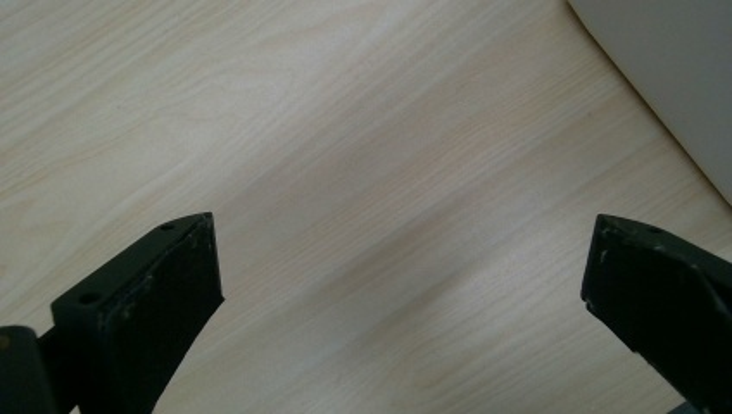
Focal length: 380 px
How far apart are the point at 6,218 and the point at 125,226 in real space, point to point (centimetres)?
Estimated: 6.5 centimetres.
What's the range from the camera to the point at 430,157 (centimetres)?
Looks like 18.5 centimetres.
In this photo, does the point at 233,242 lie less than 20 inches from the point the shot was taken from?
yes
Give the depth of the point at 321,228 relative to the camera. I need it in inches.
It's about 7.3 inches away.
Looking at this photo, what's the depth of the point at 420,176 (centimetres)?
18.5 centimetres from the camera.
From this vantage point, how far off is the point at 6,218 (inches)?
Around 7.7 inches.
